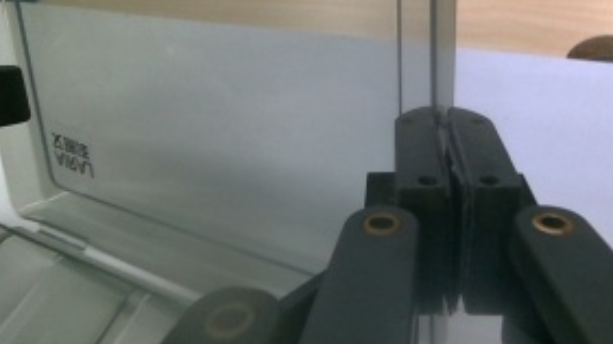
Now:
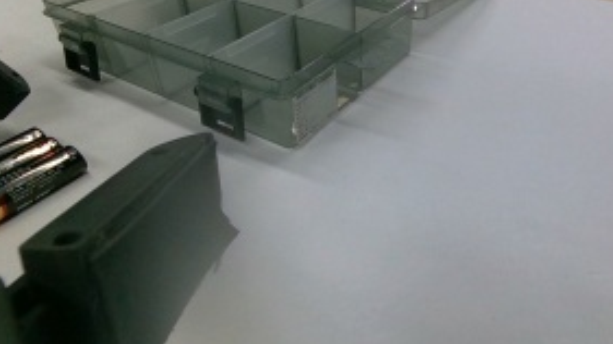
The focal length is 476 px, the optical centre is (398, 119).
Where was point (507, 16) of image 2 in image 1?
[589, 205]
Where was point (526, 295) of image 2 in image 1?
out of view
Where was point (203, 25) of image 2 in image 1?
out of view
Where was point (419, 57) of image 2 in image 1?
out of view
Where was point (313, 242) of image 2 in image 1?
out of view
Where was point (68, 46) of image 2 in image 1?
out of view
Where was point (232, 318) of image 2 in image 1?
out of view
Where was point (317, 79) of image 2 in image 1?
out of view
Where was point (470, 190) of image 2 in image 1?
out of view
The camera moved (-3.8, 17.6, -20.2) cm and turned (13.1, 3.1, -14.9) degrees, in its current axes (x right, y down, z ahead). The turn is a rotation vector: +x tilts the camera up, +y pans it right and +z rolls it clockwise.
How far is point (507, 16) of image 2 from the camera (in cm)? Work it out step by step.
Match in image 1: (589, 205)
Lens distortion: small
Corrected for the turn = (589, 205) rotated by (-13.1, -3.1, 14.9) degrees = (530, 368)
Disparity in y = 368 - 16 = 352 px
Pixels from centre = 368 - 119 = 249 px
Depth = (focal length × move down - pixels from centre × move ahead) / disparity = (476 × 17.6 - 249 × (-20.2)) / 352 = (8377.6 - (-5029.8)) / 352 = 13407.4 / 352 = 38.1 cm
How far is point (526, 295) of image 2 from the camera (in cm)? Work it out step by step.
Match in image 1: out of view, so can't triangulate
Depth by eye ≈ 17.2 cm
